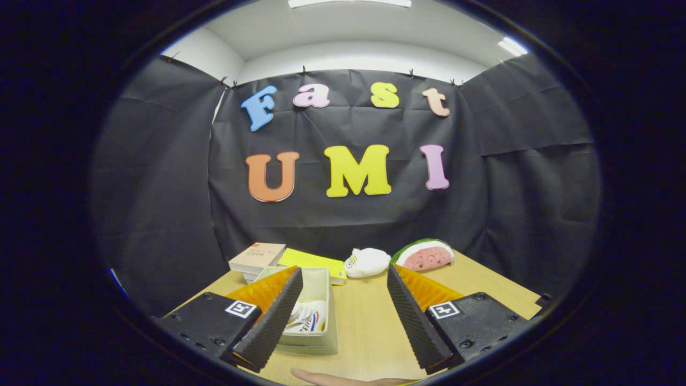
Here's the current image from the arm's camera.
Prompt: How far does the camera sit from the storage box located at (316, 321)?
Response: Approx. 32.8 centimetres.

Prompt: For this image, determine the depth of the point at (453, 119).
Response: Approx. 89.7 centimetres.

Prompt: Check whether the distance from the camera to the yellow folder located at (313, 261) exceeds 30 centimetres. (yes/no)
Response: Yes.

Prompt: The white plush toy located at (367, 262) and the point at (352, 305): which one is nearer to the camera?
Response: The point at (352, 305).

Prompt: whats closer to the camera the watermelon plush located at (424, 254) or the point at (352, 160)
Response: The watermelon plush located at (424, 254).

